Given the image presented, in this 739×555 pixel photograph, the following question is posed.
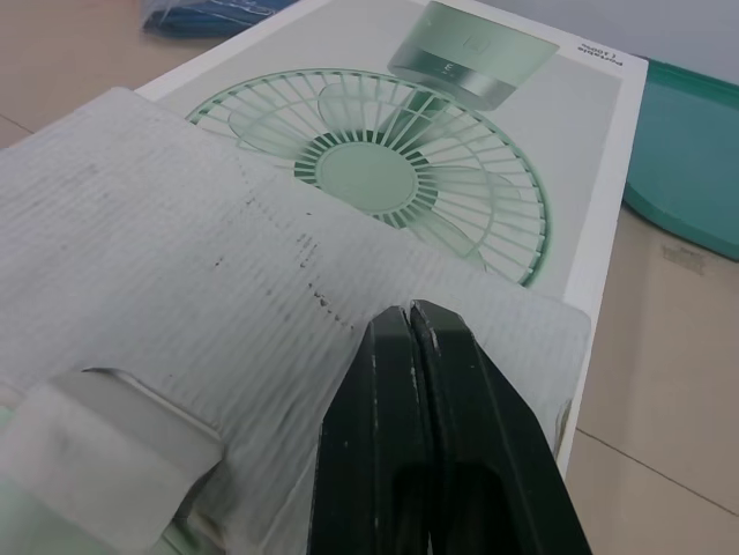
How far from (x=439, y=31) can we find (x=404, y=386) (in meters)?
0.178

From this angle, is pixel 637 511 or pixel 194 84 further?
pixel 637 511

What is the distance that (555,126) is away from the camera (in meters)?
0.165

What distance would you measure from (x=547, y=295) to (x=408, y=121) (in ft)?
0.248

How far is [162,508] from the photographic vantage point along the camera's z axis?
77 millimetres

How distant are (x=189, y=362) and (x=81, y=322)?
25mm

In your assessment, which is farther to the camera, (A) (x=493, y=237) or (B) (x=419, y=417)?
(A) (x=493, y=237)

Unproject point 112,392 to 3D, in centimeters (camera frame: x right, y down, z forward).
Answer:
(-4.9, 2.1, 8.8)

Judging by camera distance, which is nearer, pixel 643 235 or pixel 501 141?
pixel 501 141

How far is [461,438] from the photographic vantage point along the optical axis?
6.2 cm

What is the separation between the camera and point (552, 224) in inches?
5.27

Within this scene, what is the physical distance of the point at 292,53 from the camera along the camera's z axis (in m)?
0.171

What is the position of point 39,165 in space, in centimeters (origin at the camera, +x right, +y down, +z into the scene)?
(-8.4, -3.0, 11.8)

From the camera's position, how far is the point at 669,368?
225 mm

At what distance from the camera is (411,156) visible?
0.472 ft

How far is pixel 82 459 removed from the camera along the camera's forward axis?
8.0cm

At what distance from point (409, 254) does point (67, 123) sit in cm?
10.3

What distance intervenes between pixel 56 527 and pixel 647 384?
231mm

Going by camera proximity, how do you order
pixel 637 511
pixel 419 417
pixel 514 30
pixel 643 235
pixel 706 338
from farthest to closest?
pixel 643 235, pixel 706 338, pixel 514 30, pixel 637 511, pixel 419 417

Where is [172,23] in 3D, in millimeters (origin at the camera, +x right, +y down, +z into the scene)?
(-136, -180, 319)

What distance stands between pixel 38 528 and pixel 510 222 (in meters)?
0.124

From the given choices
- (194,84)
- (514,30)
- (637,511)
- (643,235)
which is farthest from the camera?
(643,235)

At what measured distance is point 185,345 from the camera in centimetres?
9.6
